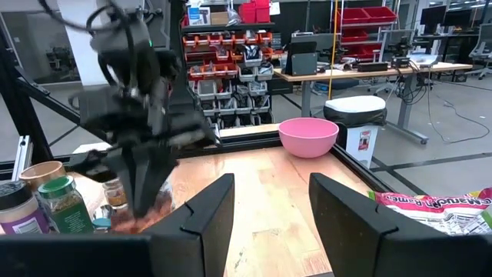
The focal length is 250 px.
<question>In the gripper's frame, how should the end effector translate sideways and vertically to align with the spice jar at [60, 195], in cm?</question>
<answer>Move 28.4 centimeters to the left and 14.8 centimeters down.</answer>
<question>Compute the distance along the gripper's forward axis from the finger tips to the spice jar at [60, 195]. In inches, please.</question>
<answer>Looks like 8.4 inches.</answer>
